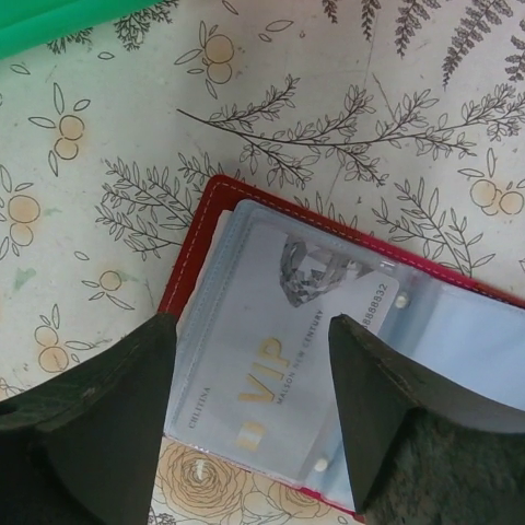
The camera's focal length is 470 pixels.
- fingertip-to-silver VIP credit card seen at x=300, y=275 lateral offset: right: 0.7 inches
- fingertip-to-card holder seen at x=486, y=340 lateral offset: right: 3.2 inches
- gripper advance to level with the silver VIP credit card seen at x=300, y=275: 0.8 inches
